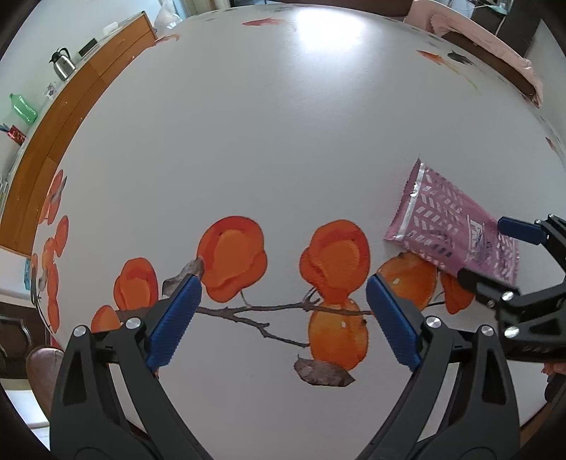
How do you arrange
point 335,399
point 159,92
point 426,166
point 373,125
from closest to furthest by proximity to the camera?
point 335,399, point 426,166, point 373,125, point 159,92

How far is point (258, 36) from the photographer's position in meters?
0.24

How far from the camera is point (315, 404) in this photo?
111 mm

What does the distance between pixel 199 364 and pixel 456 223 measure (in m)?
0.22

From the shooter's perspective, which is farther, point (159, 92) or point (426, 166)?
point (159, 92)

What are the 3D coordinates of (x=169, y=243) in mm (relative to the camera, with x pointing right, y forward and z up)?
(-89, 152, -15)

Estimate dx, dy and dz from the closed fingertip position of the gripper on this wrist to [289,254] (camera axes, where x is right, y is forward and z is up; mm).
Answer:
(4, 13, 14)

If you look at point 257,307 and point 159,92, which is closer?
point 257,307

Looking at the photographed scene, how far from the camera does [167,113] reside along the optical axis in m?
0.20

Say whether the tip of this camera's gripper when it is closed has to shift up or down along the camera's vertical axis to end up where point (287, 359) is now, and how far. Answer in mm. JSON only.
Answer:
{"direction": "down", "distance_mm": 54}

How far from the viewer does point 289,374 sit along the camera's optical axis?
4.72 inches

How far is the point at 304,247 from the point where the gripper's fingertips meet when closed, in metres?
0.03

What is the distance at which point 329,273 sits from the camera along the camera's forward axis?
0.14 m

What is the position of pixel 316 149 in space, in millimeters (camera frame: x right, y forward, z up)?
(26, 167, 59)

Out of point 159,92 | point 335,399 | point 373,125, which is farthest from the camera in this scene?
point 159,92

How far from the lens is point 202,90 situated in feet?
0.67

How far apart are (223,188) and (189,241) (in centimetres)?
4.8

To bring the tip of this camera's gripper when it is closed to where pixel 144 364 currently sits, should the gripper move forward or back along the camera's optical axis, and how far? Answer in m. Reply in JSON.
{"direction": "back", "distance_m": 0.084}

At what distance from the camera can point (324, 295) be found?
0.441ft

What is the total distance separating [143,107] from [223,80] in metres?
0.11

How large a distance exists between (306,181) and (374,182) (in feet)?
0.17

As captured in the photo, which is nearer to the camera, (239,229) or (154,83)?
(239,229)

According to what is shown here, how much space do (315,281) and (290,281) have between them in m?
0.02

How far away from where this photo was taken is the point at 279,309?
0.13 m

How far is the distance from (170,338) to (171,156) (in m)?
0.16

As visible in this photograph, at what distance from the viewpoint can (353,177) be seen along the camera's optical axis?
15.7 cm

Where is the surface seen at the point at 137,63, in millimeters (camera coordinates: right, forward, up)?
(-294, 272, 321)
